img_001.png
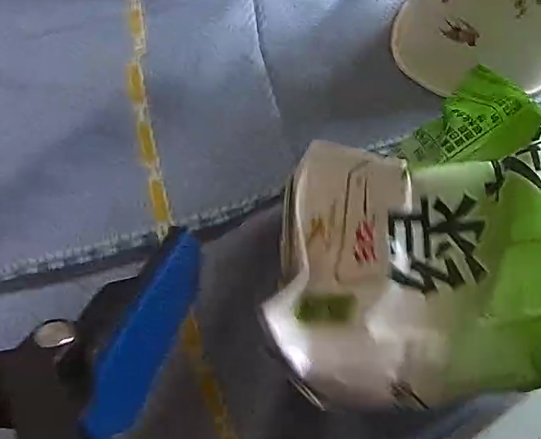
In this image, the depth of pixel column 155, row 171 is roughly 0.162 m.
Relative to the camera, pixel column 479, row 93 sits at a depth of 0.109 m.
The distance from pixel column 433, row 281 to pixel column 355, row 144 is 0.084 m.
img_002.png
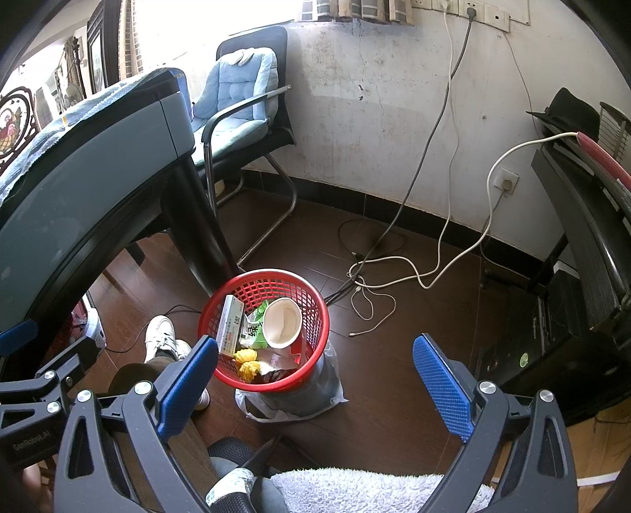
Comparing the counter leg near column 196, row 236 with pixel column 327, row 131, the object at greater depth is pixel column 327, row 131.
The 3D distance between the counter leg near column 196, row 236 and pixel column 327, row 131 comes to 0.791 m.
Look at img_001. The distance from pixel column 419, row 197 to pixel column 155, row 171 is 0.096 m.
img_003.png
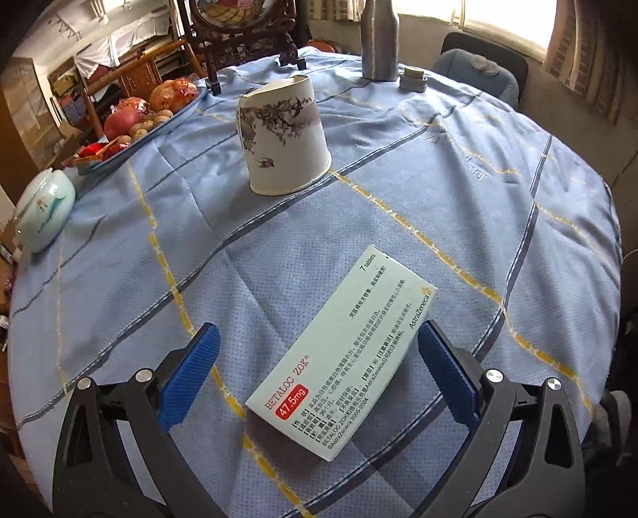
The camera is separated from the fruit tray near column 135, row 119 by 0.315 m.
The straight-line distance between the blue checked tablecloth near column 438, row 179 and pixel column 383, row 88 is 0.263 m.
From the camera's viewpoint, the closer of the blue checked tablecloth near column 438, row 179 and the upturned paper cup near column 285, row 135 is the upturned paper cup.
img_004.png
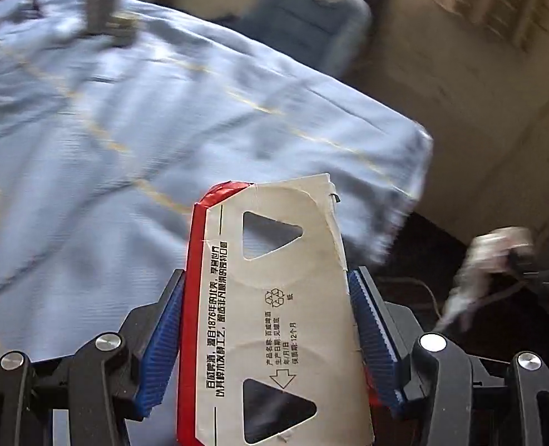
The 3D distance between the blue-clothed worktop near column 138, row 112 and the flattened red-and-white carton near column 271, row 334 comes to 0.262 m.
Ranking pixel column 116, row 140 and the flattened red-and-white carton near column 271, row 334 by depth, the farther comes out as pixel column 116, row 140.
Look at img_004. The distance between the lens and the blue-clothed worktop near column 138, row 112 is 0.291 m.
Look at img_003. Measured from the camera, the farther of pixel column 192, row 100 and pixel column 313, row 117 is pixel column 192, row 100.
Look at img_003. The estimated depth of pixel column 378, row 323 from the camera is 0.109 m.
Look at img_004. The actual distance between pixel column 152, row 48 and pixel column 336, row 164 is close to 0.306 m.
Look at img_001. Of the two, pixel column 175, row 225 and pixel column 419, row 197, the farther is pixel column 175, row 225.
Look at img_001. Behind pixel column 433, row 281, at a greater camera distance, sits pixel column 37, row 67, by 0.090 m.
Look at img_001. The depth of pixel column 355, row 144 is 0.163 m.
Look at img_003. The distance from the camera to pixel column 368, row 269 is 0.123 m.
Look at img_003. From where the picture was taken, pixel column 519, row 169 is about 0.201 m away.
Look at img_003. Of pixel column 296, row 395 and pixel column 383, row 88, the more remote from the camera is pixel column 383, row 88.
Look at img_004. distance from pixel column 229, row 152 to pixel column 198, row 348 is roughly 0.201 m
